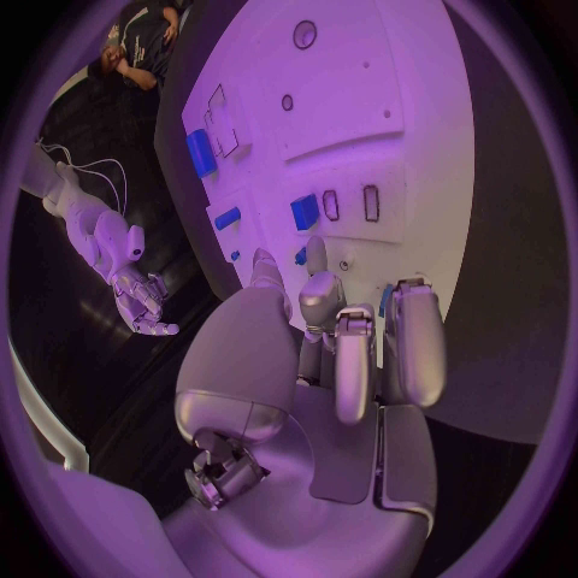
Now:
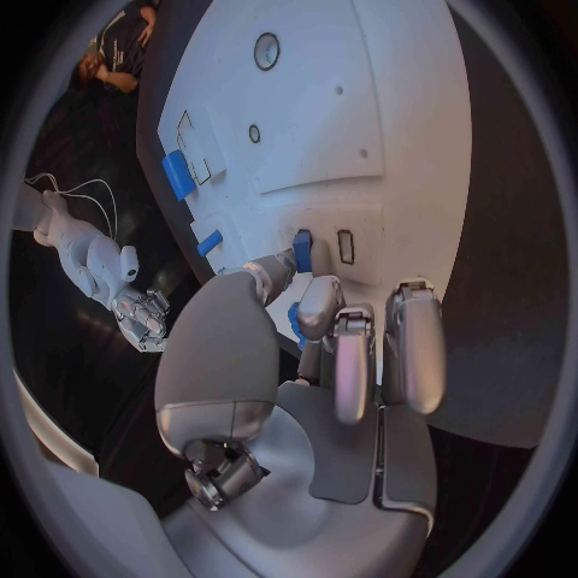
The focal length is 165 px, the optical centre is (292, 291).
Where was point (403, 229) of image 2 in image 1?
[424, 182]
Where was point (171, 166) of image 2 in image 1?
[195, 143]
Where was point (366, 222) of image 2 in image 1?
[390, 175]
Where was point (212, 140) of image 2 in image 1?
[242, 114]
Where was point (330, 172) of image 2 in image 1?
[357, 131]
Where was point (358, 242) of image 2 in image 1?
[383, 197]
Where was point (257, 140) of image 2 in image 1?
[289, 108]
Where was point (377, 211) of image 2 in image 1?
[400, 165]
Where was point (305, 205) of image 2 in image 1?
[331, 166]
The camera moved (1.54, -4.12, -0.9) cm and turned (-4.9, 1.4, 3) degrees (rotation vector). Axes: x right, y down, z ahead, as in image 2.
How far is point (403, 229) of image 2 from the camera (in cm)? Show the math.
Match in image 1: (424, 182)
Lens distortion: too large to triangulate
Depth by eye: about 9.0 cm
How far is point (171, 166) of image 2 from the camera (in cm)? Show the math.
Match in image 1: (195, 143)
Lens distortion: too large to triangulate
Depth by eye: about 17.0 cm
